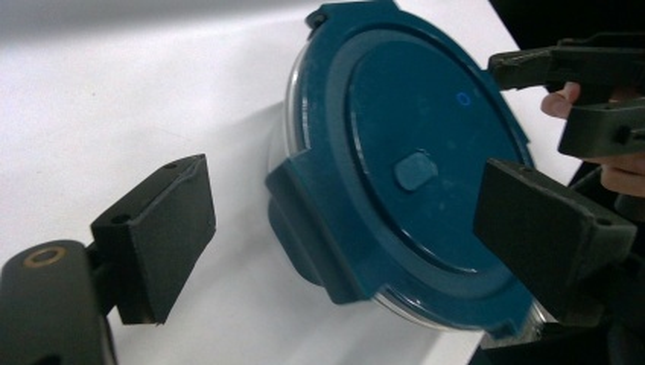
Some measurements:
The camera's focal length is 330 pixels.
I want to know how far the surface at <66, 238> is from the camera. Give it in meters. Close to 0.118 meters.
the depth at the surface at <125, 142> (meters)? Somewhere near 0.139 meters.
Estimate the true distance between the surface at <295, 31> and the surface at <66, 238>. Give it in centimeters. Around 17.1 centimeters, point to point.
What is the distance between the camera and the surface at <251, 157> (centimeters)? About 16.9 centimeters.
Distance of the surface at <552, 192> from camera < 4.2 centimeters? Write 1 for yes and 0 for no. 0
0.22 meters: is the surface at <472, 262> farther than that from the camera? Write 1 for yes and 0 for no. 0
